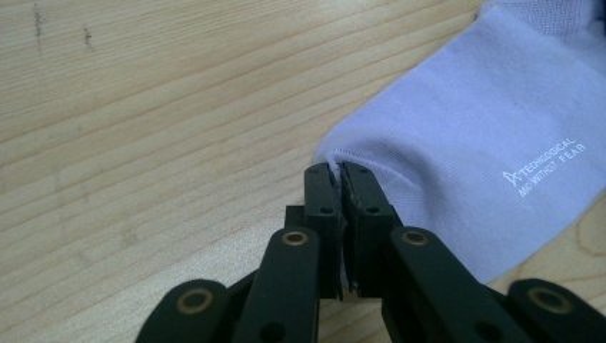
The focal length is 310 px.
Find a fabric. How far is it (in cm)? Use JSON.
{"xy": [476, 139], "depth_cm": 10.7}
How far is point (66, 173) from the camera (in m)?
0.119
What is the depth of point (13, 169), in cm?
12.0
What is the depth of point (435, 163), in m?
0.098
